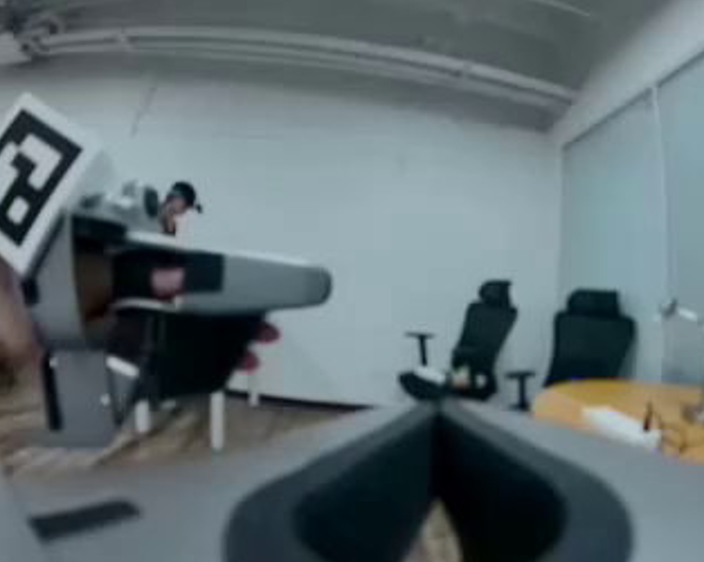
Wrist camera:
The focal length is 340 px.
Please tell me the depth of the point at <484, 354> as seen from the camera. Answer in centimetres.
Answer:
214.2 centimetres
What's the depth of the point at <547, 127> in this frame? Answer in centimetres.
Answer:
254.2 centimetres
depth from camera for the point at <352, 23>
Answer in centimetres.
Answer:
245.8 centimetres
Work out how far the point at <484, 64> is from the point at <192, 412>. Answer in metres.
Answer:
3.649 metres
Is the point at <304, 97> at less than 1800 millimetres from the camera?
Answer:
no
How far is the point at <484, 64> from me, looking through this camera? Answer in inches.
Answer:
94.9 inches
